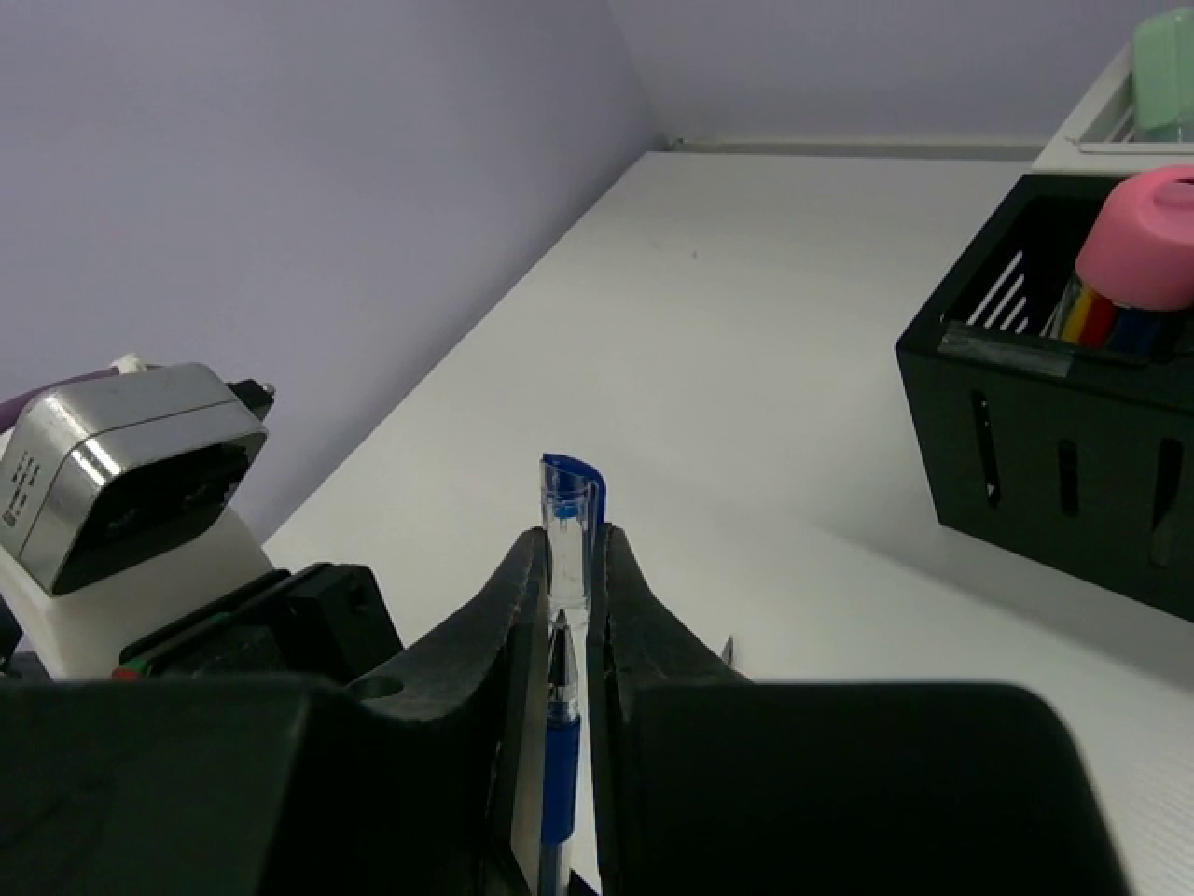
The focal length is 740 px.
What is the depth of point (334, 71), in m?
0.591
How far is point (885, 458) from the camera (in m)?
0.408
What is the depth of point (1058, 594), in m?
0.322
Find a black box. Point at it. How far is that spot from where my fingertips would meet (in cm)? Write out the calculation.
Where the fingertips would meet: pixel (574, 548), depth ≈ 14.9 cm
Black box: pixel (1055, 443), depth ≈ 26.6 cm
Forward = object depth - fingertip depth = 26.6 - 14.9 = 11.7 cm
Right of the fingertips ≈ 17.0 cm
Down from the fingertips ≈ -2.3 cm
Total distance = sqrt(forward^2 + right^2 + down^2) = sqrt(11.7^2 + 17.0^2 + (-2.3)^2) = 20.8 cm
